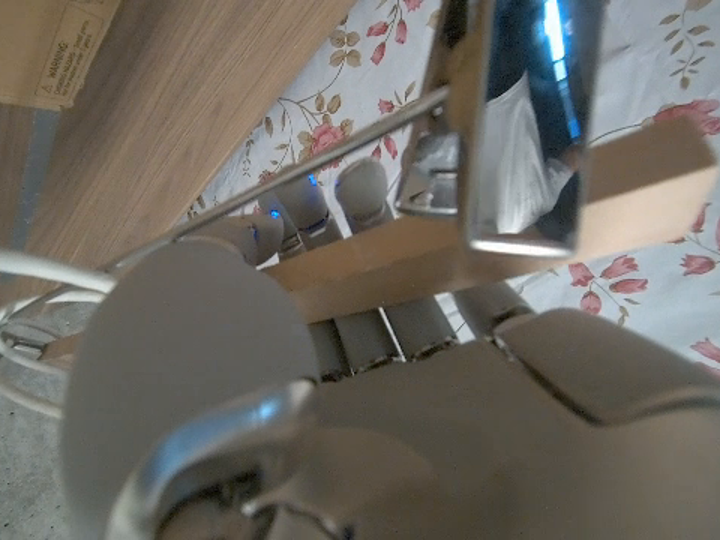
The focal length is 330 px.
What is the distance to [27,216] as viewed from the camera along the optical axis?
0.341m

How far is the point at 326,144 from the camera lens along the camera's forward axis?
17.94 inches

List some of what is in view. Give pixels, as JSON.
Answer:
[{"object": "metal clip", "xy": [524, 120]}]

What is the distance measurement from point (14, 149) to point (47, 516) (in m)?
0.612

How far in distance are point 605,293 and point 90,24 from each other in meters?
0.449

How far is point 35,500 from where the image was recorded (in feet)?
1.632

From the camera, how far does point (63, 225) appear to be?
1.309 ft

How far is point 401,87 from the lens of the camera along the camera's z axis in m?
0.397

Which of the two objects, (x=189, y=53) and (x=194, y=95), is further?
(x=194, y=95)

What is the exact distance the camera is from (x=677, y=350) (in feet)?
1.154

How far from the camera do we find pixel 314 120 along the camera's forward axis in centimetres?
45.6

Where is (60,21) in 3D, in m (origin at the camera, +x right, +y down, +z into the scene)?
(-0.150, -0.115, 0.147)

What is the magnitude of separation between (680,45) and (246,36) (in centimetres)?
36.0

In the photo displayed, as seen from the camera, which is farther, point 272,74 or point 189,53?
point 272,74

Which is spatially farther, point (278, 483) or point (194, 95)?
point (194, 95)

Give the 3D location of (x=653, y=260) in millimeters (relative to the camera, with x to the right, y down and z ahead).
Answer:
(254, -7, 343)

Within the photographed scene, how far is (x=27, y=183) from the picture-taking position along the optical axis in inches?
11.83

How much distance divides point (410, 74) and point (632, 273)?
283 mm
